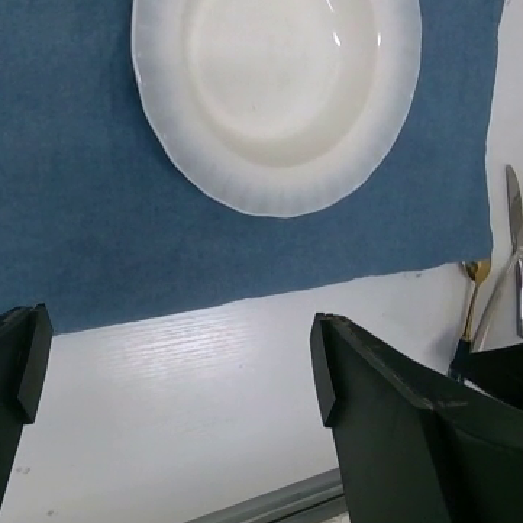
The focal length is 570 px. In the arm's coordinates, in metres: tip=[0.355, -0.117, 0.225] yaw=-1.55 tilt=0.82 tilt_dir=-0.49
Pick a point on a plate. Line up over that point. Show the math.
Plate: at (278, 23)
Where the gripper would land: (26, 227)
Gap right in the picture ≈ 0.165 m
Gap up in the picture ≈ 0.126 m
Picture right, in the arm's axes = (cos(yaw), sin(yaw)) = (cos(-1.55), sin(-1.55)) = (0.021, -1.000)
Picture up, in the arm's axes = (-sin(yaw), cos(yaw)) = (1.000, 0.021)
Move = gap right × picture right + gap up × picture up = 0.165 × (0.021, -1.000) + 0.126 × (1.000, 0.021) = (0.129, -0.162) m
Goal = tip + move = (0.355, -0.117) + (0.129, -0.162) = (0.484, -0.279) m
Distance to move = √(0.129² + (-0.162)²) = 0.207 m
Lined up before moving (within 0.02 m)? 0.207 ≥ 0.02, so no
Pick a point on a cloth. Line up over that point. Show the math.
Cloth: at (28, 186)
Where the gripper would land: (26, 227)
Gap right in the picture ≈ 0.002 m
Gap up in the picture ≈ 0.024 m
Picture right, in the arm's axes = (cos(yaw), sin(yaw)) = (cos(-1.55), sin(-1.55)) = (0.021, -1.000)
Picture up, in the arm's axes = (-sin(yaw), cos(yaw)) = (1.000, 0.021)
Move = gap right × picture right + gap up × picture up = 0.002 × (0.021, -1.000) + 0.024 × (1.000, 0.021) = (0.024, -0.001) m
Goal = tip + move = (0.355, -0.117) + (0.024, -0.001) = (0.379, -0.118) m
Distance to move = √(0.024² + (-0.001)²) = 0.024 m
Lined up before moving (within 0.02 m)? 0.024 ≥ 0.02, so no
